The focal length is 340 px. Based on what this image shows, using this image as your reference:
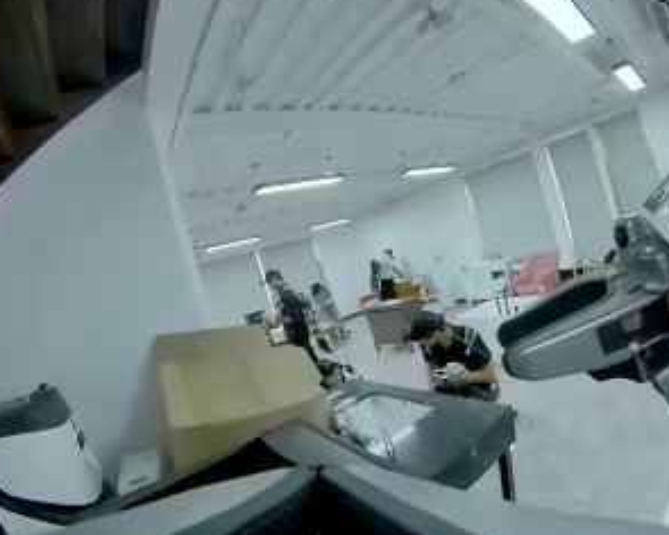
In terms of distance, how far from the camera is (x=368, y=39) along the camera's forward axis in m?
2.15

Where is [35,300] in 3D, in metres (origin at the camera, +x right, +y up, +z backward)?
(-1.297, -0.114, -1.173)

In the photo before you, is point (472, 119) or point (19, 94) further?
point (472, 119)

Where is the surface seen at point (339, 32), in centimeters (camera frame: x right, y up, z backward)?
(4.6, 150.0, -198.9)

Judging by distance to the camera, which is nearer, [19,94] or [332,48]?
[19,94]

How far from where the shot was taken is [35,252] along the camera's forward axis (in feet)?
3.92

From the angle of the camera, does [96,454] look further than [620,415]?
No

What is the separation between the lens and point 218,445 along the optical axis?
3.132 ft

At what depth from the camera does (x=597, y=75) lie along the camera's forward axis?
2.94m

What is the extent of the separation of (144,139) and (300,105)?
160.1 centimetres

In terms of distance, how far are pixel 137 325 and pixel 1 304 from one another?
62.4 centimetres

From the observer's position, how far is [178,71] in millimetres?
1504

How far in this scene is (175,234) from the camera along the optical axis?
1.64m

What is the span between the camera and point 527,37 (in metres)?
2.38

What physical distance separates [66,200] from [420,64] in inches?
106.43

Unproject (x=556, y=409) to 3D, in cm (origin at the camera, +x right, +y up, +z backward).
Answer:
(180.0, -109.1, -235.0)

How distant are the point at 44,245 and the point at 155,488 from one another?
1251 mm

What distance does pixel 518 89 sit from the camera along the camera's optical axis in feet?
11.32

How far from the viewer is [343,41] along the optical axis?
209.9 centimetres

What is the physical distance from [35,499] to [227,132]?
251.8cm

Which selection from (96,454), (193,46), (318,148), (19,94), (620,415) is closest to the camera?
(19,94)

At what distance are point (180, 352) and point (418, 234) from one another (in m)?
5.06

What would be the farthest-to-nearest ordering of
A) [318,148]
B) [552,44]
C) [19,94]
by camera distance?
[318,148] > [552,44] > [19,94]
